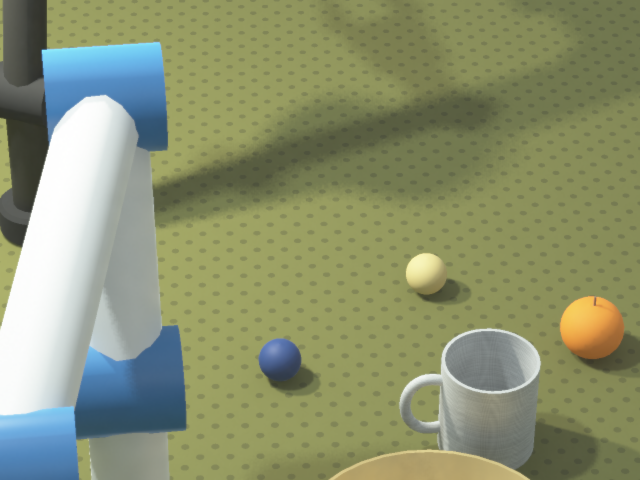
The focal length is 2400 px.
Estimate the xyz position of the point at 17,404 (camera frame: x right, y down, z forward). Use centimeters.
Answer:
(-20.9, 11.4, 165.6)

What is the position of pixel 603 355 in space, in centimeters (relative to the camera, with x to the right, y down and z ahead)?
(26.5, 10.8, 224.3)

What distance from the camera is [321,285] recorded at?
2.345 meters

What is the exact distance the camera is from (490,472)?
208.5 cm

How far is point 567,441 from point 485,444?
0.097m

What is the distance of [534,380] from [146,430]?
0.367 m

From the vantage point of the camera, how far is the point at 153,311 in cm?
191.6

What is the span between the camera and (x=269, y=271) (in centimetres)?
236.1

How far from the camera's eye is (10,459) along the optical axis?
5.302 feet

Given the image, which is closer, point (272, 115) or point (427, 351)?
point (427, 351)

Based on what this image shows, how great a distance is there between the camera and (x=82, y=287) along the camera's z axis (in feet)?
5.704

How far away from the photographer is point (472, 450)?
212.2 centimetres

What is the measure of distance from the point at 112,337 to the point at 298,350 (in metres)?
0.352

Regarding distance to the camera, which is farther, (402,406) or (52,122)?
(402,406)

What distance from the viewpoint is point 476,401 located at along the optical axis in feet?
6.842

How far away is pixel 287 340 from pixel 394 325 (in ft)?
0.416
